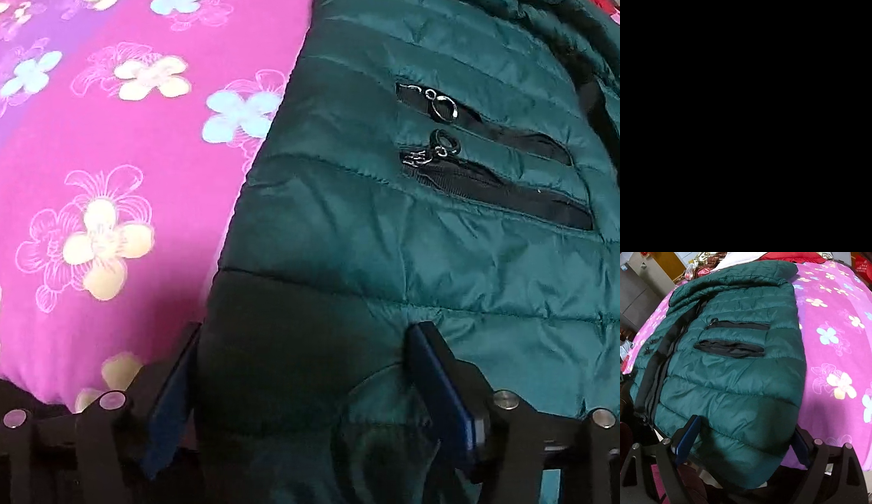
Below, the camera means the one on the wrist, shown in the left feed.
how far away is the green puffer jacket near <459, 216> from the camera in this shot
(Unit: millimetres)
~125 mm

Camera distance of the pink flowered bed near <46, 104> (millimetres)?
~140 mm

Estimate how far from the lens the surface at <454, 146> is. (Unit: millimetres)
~141 mm

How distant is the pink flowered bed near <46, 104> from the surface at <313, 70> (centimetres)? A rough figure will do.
~14 cm

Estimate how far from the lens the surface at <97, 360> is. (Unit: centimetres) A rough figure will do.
~11 cm

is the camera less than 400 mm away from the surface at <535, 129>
yes

